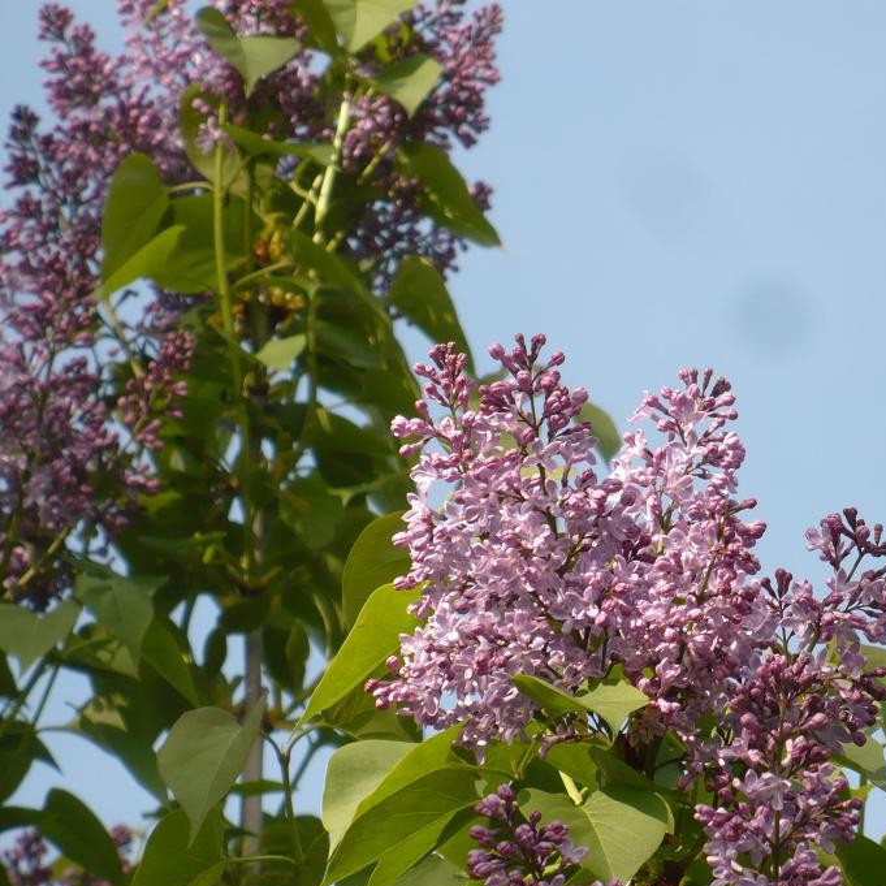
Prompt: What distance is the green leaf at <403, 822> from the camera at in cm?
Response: 75.4cm

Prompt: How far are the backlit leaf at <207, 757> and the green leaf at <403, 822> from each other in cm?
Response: 13.7cm

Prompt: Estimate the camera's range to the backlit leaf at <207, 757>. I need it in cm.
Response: 86.7cm

